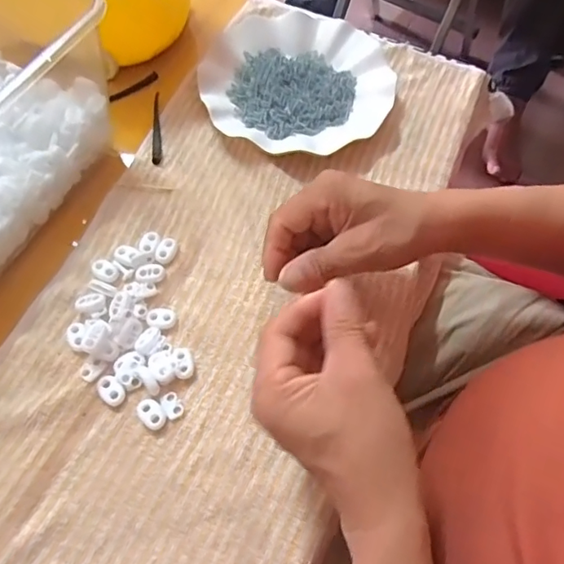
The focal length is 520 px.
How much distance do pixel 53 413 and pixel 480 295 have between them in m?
0.35

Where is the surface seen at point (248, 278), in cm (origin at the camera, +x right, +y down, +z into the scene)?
(-2.6, -0.3, 41.6)

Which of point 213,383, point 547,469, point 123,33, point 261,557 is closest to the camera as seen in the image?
point 547,469

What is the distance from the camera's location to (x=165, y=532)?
1.098 feet

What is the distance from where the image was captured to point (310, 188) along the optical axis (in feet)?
1.09

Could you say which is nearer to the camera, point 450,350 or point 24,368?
point 24,368

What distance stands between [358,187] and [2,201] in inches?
10.00

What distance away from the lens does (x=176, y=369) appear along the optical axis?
1.223 feet

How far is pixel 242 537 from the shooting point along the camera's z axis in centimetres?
33.3

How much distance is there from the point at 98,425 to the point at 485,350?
1.044 feet

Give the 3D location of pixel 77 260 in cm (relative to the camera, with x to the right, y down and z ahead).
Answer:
(-16.2, -1.8, 41.8)

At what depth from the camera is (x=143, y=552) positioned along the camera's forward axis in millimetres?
330

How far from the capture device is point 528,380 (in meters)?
0.32

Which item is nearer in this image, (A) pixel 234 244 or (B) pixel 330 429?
(B) pixel 330 429

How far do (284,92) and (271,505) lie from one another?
360 millimetres

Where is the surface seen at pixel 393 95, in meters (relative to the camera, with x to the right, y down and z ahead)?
(0.113, -0.188, 0.512)

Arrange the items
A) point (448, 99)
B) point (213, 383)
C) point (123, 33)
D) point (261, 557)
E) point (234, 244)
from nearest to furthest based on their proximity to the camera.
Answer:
1. point (261, 557)
2. point (213, 383)
3. point (234, 244)
4. point (123, 33)
5. point (448, 99)

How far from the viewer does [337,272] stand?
1.094 ft

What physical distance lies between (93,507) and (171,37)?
41.5 centimetres

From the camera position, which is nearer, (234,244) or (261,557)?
(261,557)

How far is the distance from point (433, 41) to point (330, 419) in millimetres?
1378

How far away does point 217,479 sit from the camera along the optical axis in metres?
0.35

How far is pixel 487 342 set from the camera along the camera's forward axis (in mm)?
452
